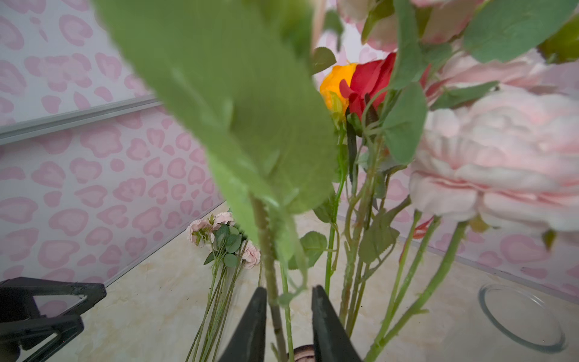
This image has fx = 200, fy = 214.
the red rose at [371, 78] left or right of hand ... right
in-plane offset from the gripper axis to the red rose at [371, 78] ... right: 6 centimeters; up: 8 centimeters
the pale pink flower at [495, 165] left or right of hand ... right
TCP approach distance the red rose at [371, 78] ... 10 centimeters
